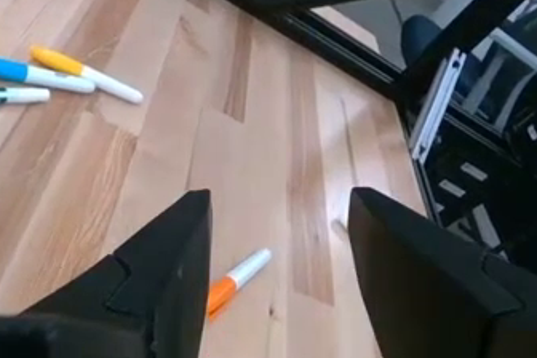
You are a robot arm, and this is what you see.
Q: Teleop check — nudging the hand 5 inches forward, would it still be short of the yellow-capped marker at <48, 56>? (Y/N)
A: Y
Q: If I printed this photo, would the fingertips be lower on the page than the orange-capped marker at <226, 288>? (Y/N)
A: N
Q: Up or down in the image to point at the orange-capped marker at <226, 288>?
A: down
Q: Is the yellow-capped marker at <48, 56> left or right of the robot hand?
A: left
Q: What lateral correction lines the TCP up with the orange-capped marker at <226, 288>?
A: 0.7 inches to the left
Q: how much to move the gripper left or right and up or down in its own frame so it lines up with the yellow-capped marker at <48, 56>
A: 5.9 inches to the left, 1.0 inches down
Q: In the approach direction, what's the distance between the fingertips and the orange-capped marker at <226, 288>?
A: 6.9 inches
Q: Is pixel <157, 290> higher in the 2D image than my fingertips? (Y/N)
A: N
